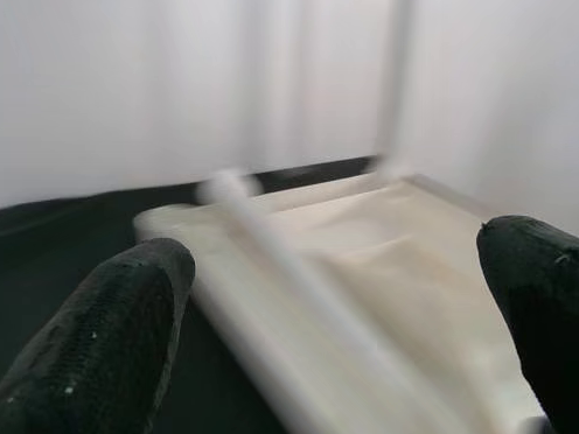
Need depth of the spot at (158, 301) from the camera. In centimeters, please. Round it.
8 centimeters.
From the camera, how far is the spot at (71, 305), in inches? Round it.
3 inches.
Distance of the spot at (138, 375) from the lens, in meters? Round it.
0.07 meters.
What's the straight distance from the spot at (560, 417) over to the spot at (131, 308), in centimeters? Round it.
7 centimeters.
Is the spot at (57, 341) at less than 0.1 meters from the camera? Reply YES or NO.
YES.
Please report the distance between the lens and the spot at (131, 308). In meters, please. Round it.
0.07 meters.
